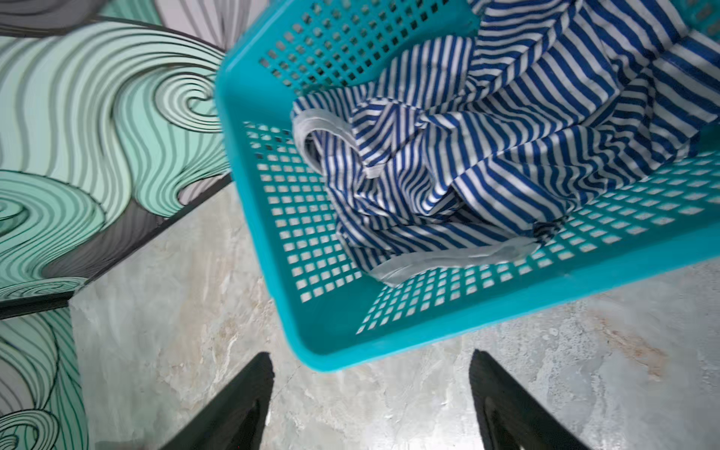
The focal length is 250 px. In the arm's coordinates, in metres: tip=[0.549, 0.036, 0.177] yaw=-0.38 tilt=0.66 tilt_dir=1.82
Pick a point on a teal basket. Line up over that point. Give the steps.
Teal basket: pixel (646, 230)
Where the gripper would land: (415, 310)
Offset right in the picture ≈ 0.112 m
Offset up in the picture ≈ 0.048 m
Picture right, in the arm's axes = (cos(yaw), sin(yaw)) = (cos(-0.38), sin(-0.38)) = (0.929, -0.371)
Picture up, in the arm's axes = (-sin(yaw), cos(yaw)) = (0.371, 0.929)
Move = offset right × picture right + offset up × picture up = 0.112 × (0.929, -0.371) + 0.048 × (0.371, 0.929) = (0.122, 0.003) m
Goal = tip + move = (0.549, 0.036) + (0.122, 0.003) = (0.671, 0.039) m
Length of the move = √(0.122² + 0.003²) = 0.122 m
Lined up before moving (within 0.02 m)? 0.122 ≥ 0.02, so no
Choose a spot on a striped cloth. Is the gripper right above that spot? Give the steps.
Striped cloth: pixel (501, 125)
Where the gripper would land: (415, 310)
Offset right in the picture ≈ 0.055 m
Offset up in the picture ≈ 0.119 m
Picture right, in the arm's axes = (cos(yaw), sin(yaw)) = (cos(-0.38), sin(-0.38)) = (0.929, -0.371)
Picture up, in the arm's axes = (-sin(yaw), cos(yaw)) = (0.371, 0.929)
Move = offset right × picture right + offset up × picture up = 0.055 × (0.929, -0.371) + 0.119 × (0.371, 0.929) = (0.095, 0.090) m
Goal = tip + move = (0.549, 0.036) + (0.095, 0.090) = (0.644, 0.126) m
Length of the move = √(0.095² + 0.090²) = 0.131 m
Lined up (within 0.02 m)? 0.131 ≥ 0.02, so no
